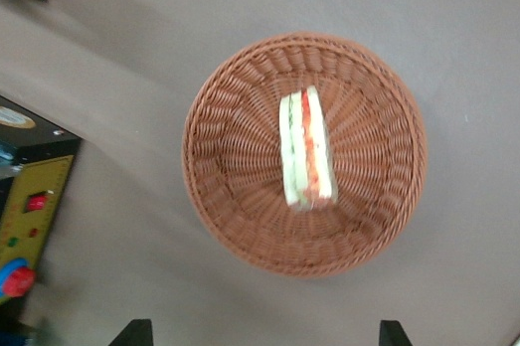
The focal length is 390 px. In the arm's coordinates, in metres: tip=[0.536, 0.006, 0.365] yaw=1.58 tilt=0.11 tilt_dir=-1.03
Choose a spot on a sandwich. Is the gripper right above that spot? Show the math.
Sandwich: pixel (307, 147)
Where the gripper would land: (306, 202)
Offset right in the picture ≈ -0.001 m
Offset up in the picture ≈ 0.053 m
Picture right, in the arm's axes = (cos(yaw), sin(yaw)) = (cos(1.58), sin(1.58)) = (-0.009, 1.000)
Picture up, in the arm's axes = (-sin(yaw), cos(yaw)) = (-1.000, -0.009)
Move = offset right * picture right + offset up * picture up = -0.001 * (-0.009, 1.000) + 0.053 * (-1.000, -0.009) = (-0.053, -0.001) m
New position = tip + move = (0.536, 0.006) + (-0.053, -0.001) = (0.483, 0.005) m
Length of the move = sqrt((-0.053)^2 + (-0.001)^2) = 0.053 m
Lined up (within 0.02 m)? 0.053 >= 0.02, so no
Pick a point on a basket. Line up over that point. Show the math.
Basket: pixel (226, 157)
Where the gripper would land: (306, 202)
Offset right in the picture ≈ -0.115 m
Offset up in the picture ≈ 0.033 m
Picture right, in the arm's axes = (cos(yaw), sin(yaw)) = (cos(1.58), sin(1.58)) = (-0.009, 1.000)
Picture up, in the arm's axes = (-sin(yaw), cos(yaw)) = (-1.000, -0.009)
Move = offset right * picture right + offset up * picture up = -0.115 * (-0.009, 1.000) + 0.033 * (-1.000, -0.009) = (-0.032, -0.115) m
New position = tip + move = (0.536, 0.006) + (-0.032, -0.115) = (0.504, -0.109) m
Length of the move = sqrt((-0.032)^2 + (-0.115)^2) = 0.119 m
Lined up before moving (within 0.02 m)? 0.119 >= 0.02, so no
